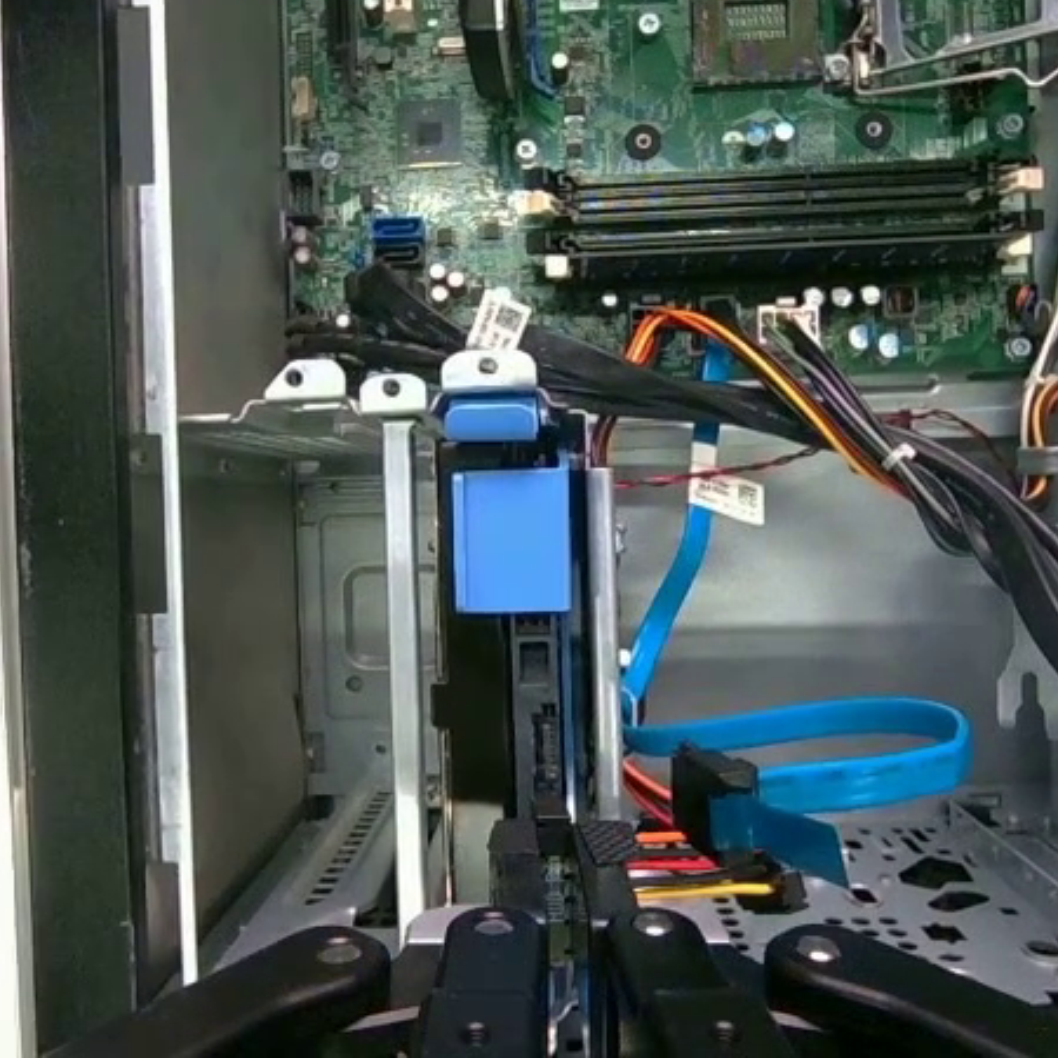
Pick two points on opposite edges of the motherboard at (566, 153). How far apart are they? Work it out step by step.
Physical span ≈ 24.5 cm
Endpoints: (285, 153), (1030, 153)
Apparent span = 1030 − 285 = 745 px
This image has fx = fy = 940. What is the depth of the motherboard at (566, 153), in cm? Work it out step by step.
Distance = focal length × physical span ÷ apparent span = 940 × 24.5 ÷ 745 = 30.9 cm
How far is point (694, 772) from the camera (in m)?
0.18
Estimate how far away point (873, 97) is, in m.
0.30
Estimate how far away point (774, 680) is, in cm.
32.4
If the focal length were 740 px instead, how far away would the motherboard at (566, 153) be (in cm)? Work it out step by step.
Distance = focal length × physical span ÷ apparent span = 740 × 24.5 ÷ 745 = 24.3 cm
